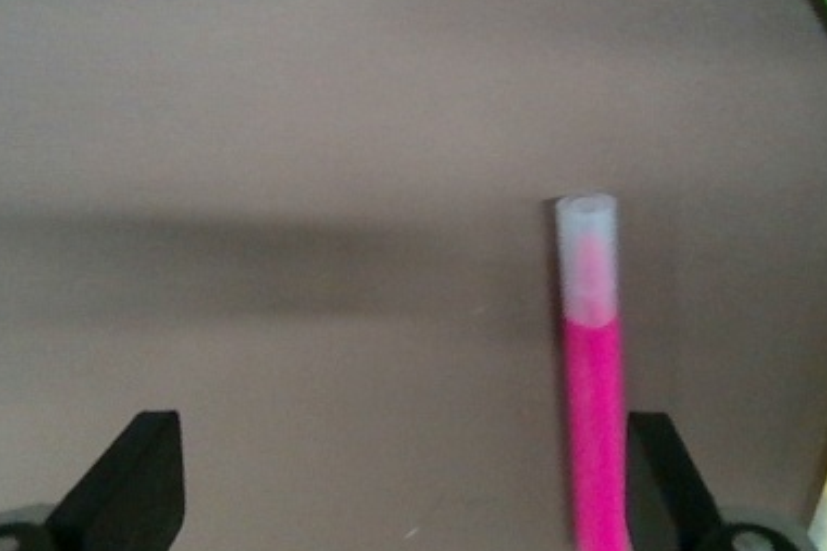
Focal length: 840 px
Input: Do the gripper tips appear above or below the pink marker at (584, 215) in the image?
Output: Below.
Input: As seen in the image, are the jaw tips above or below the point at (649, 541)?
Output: Above.
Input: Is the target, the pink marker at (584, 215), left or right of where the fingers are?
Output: Right.
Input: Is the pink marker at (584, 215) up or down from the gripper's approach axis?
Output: Up.
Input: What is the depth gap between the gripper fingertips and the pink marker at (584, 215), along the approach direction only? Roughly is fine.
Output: 0.07 meters.
